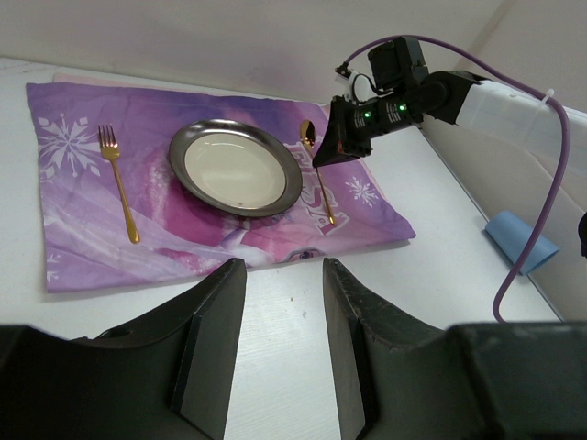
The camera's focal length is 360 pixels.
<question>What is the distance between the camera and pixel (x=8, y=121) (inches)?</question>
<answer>19.7</answer>
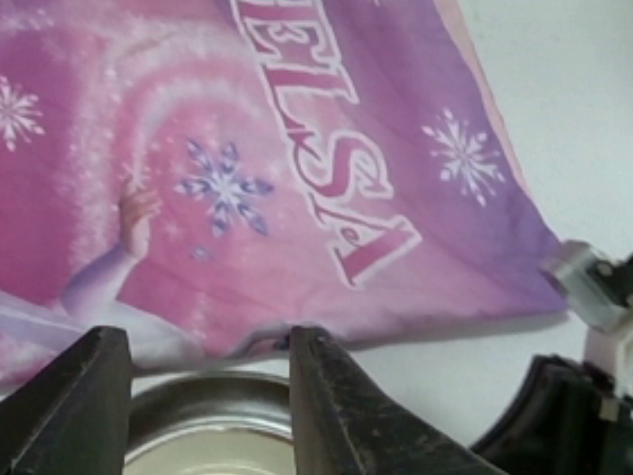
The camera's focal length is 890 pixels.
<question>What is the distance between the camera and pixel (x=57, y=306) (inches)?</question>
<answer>16.9</answer>
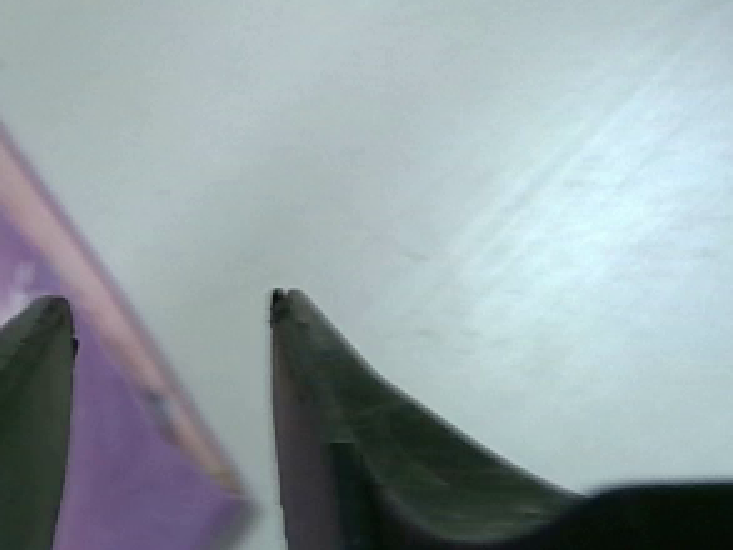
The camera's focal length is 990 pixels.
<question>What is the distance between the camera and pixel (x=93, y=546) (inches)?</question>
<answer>14.4</answer>
